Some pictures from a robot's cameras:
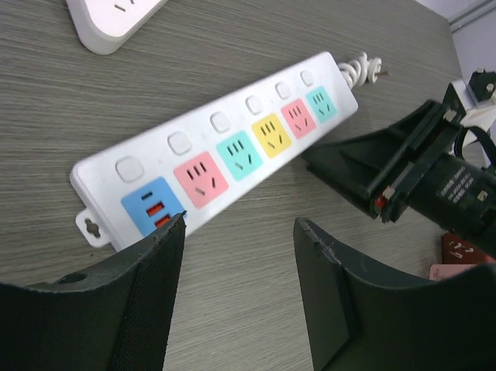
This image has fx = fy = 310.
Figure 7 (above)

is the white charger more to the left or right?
left
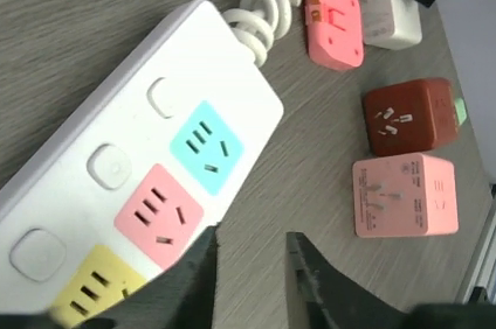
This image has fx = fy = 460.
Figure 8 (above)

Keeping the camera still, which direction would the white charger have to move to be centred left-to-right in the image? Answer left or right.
left
